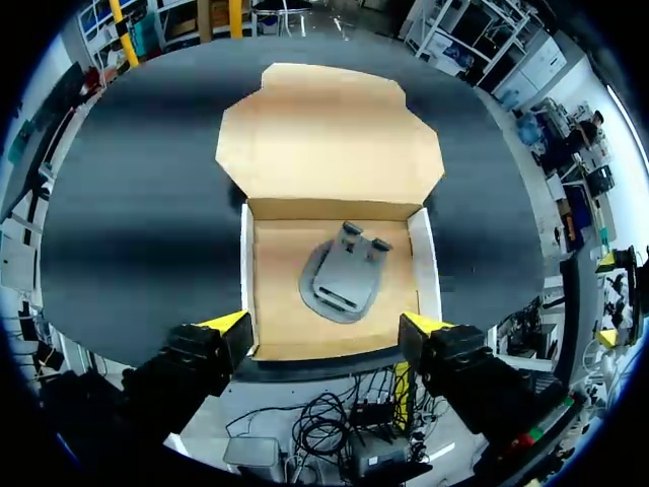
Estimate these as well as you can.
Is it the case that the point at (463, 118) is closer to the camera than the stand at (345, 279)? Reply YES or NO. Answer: NO
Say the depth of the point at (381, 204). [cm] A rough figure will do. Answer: 22
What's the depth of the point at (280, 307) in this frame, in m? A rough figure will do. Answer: 0.21
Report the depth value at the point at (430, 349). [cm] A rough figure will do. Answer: 6
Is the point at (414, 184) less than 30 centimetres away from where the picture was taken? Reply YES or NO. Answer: YES
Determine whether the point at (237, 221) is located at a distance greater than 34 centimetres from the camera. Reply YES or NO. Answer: NO
